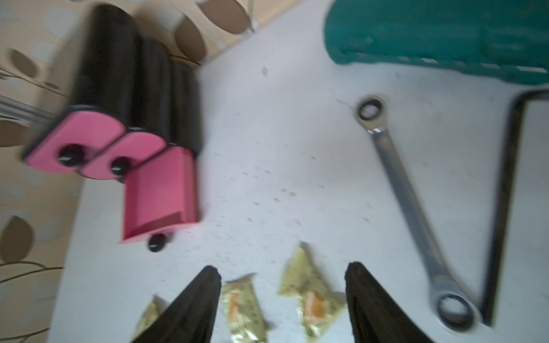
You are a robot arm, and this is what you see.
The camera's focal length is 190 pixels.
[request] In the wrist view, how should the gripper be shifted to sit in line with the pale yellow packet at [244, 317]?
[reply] 4.6 cm left and 19.3 cm down in the gripper frame.
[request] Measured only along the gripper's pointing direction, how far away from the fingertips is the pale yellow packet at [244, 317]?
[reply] Estimated 8.3 cm.
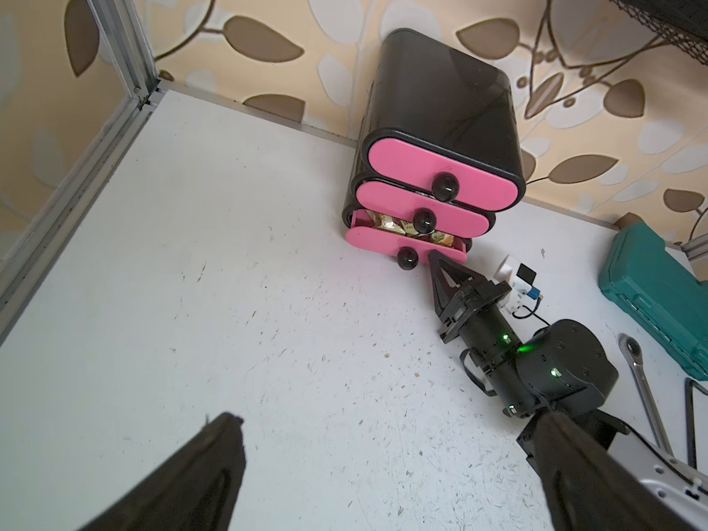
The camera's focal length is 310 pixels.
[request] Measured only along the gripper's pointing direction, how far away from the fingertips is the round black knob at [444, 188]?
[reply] Estimated 26.3 cm.
